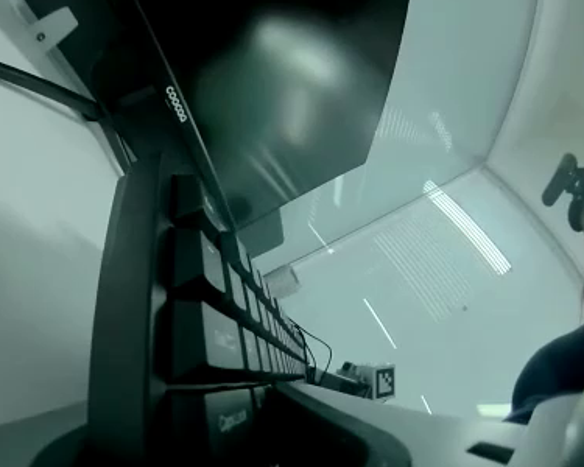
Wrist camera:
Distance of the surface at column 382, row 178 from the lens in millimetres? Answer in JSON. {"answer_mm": 903}
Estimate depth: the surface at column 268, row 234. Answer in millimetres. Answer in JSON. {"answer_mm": 688}
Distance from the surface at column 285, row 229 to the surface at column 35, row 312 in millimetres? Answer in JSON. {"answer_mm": 771}
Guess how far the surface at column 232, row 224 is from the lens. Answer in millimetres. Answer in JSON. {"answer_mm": 459}
